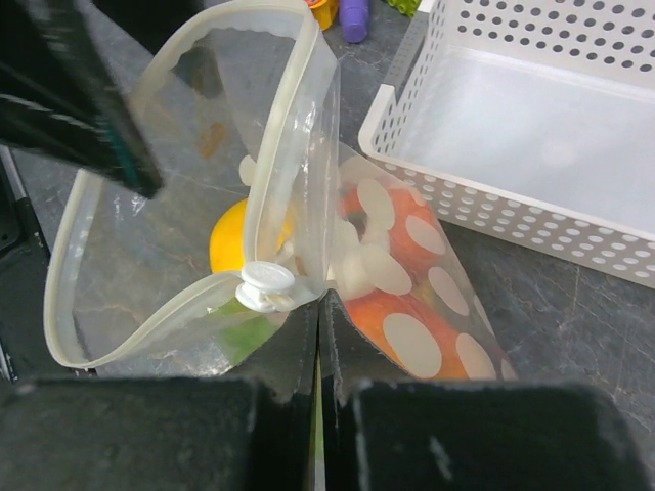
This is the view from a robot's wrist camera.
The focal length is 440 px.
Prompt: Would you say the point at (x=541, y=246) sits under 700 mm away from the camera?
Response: yes

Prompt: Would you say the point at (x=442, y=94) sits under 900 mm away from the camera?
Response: yes

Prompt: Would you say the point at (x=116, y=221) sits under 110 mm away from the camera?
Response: no

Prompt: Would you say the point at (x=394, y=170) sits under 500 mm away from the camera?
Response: yes

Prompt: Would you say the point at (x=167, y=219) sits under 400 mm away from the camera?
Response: yes

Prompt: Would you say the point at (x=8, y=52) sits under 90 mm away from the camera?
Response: no

